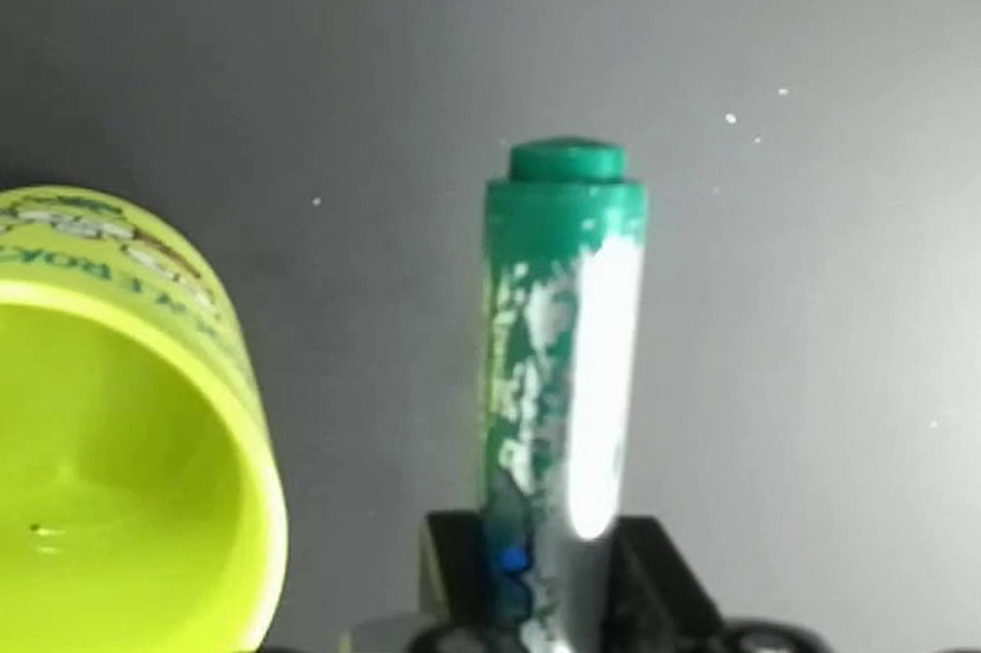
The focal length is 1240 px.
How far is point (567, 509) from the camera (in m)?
0.155
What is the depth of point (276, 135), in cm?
26.8
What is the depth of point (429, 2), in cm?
26.2
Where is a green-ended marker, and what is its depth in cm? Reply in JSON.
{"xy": [564, 206], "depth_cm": 14.3}
